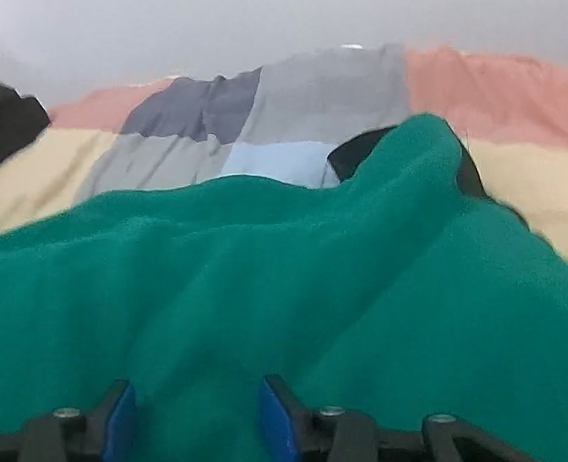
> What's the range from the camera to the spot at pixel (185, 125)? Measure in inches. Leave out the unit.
19.9
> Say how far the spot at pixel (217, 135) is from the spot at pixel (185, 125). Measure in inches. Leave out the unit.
2.1
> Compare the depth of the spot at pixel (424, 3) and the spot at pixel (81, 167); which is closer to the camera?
spot at pixel (81, 167)
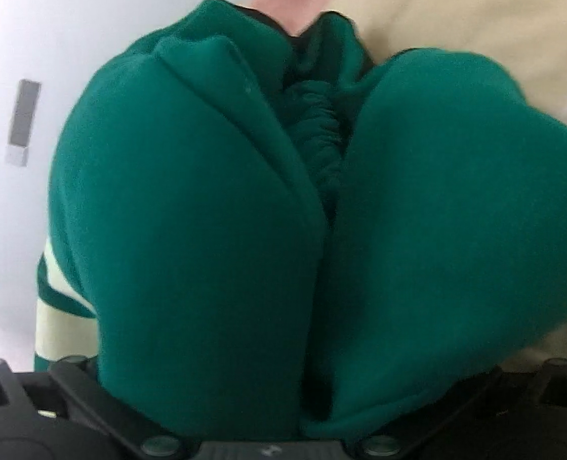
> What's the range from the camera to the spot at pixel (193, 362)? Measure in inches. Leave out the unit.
2.7
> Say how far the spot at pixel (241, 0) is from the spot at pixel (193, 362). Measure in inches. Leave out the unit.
54.0
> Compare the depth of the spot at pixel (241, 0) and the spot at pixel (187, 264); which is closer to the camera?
spot at pixel (187, 264)
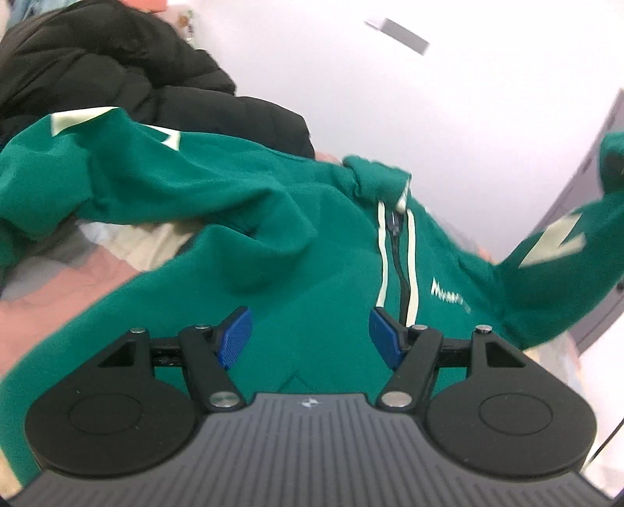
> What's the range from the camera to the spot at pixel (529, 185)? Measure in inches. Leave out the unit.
54.8
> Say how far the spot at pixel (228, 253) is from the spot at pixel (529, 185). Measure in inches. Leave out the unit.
73.1
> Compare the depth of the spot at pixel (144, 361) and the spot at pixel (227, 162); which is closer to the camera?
spot at pixel (144, 361)
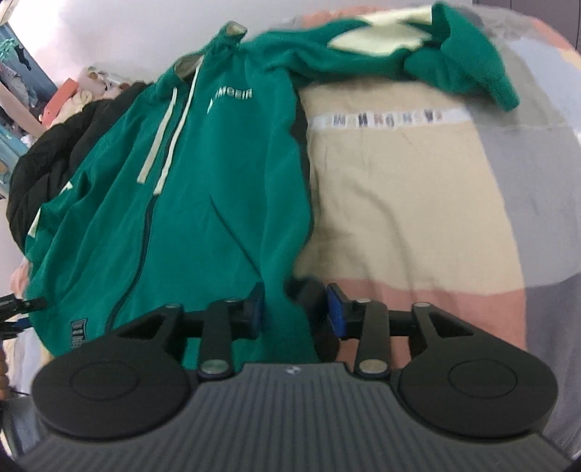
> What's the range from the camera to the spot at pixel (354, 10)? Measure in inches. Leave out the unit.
16.8
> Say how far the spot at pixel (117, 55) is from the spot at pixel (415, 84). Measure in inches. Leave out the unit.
74.7
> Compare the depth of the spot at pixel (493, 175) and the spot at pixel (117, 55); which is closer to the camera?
spot at pixel (493, 175)
